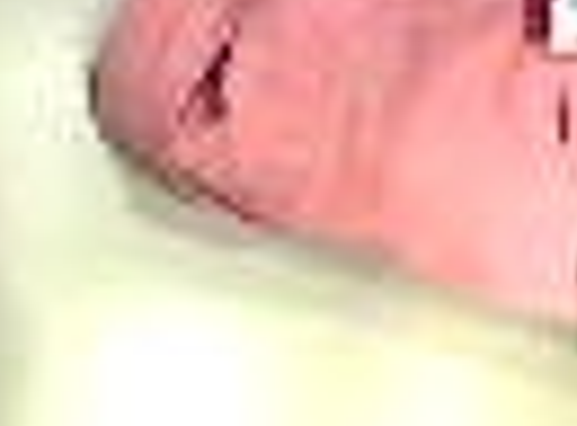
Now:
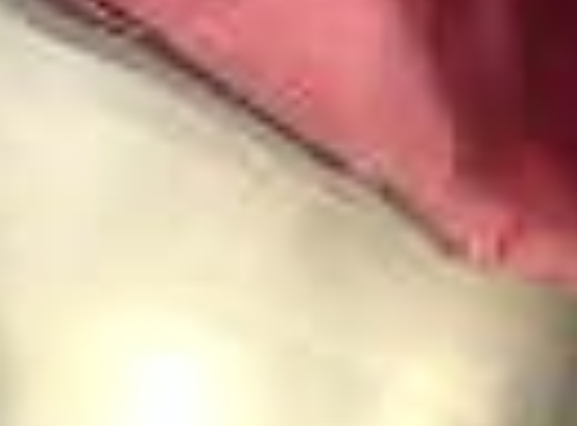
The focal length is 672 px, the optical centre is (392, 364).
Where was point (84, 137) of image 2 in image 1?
[48, 219]
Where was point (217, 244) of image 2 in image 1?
[191, 317]
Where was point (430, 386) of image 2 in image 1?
out of view
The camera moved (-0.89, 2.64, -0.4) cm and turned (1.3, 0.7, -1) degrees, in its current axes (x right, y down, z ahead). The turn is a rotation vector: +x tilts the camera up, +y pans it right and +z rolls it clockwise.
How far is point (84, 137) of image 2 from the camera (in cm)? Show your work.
Match in image 1: (48, 219)
Lens distortion: too large to triangulate
Depth by eye ≈ 17.3 cm
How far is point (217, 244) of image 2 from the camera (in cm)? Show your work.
Match in image 1: (191, 317)
Lens distortion: small
Without the rotation = (191, 317) rotated by (-1.3, -0.7, 1) degrees = (183, 329)
Disparity in y = 329 − 244 = 85 px
Pixels from centre = 329 − 364 = -35 px
Depth = (focal length × move down − pixels from centre × move ahead) / disparity = (672 × 2.64 − (-35) × (-0.4)) / 85 = (1774.08 − 14) / 85 = 1760.08 / 85 = 20.7 cm
